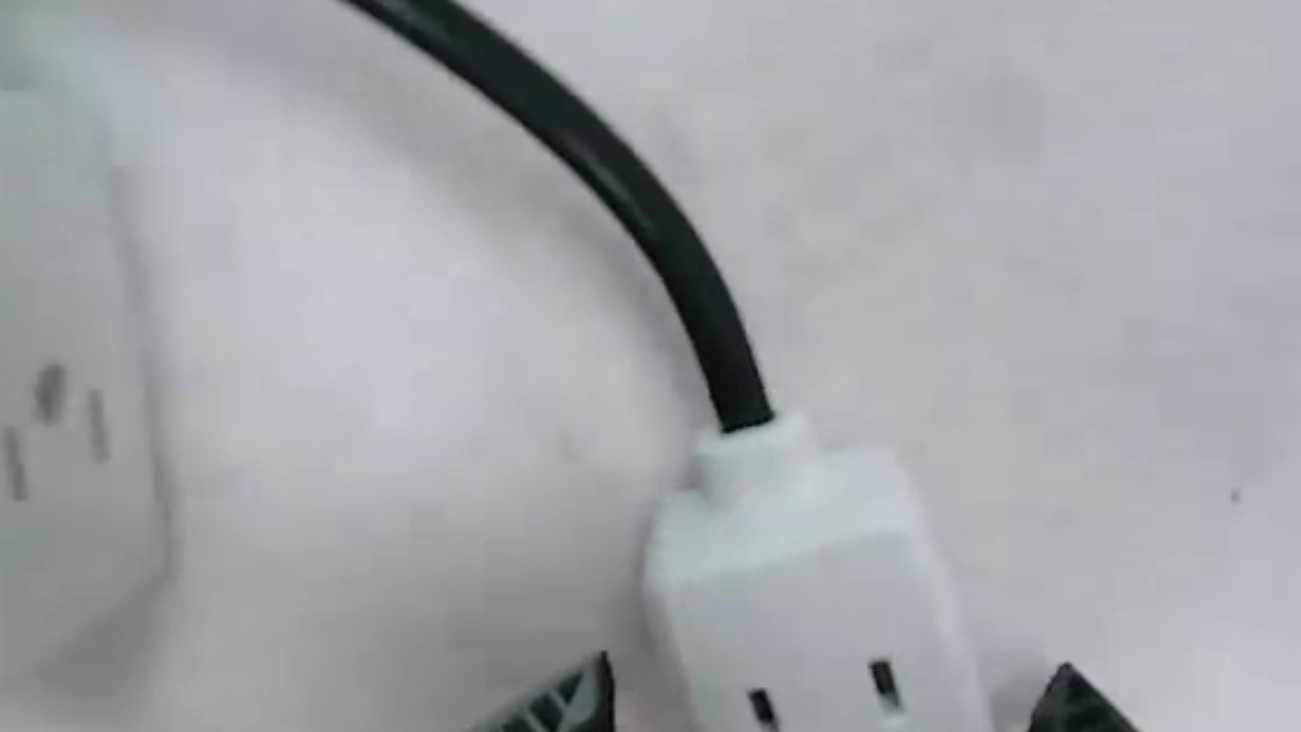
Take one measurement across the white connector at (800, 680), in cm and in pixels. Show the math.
Real span ≈ 3.0 cm
Edge pixels: (696, 713), (961, 630)
Span in pixels = √((961 − 696)² + (713 − 630)²) = 278 px
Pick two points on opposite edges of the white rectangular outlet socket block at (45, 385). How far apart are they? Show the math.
Real span ≈ 5.3 cm
Edge pixels: (45, 103), (45, 656)
Span in pixels = 656 − 103 = 553 px
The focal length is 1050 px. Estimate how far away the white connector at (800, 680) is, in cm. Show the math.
Depth = focal length × real span / span in pixels = 1050 × 3.0 / 278 = 11.3 cm
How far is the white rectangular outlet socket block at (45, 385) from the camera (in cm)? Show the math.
Depth = focal length × real span / span in pixels = 1050 × 5.3 / 553 = 10.1 cm
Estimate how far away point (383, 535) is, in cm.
12.5
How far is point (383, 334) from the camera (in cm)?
11.6
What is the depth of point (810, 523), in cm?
10.9
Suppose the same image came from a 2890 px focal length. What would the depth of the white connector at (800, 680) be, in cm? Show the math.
Depth = focal length × real span / span in pixels = 2890 × 3.0 / 278 = 31.2 cm
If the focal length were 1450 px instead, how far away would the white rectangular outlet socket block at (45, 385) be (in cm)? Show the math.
Depth = focal length × real span / span in pixels = 1450 × 5.3 / 553 = 13.9 cm
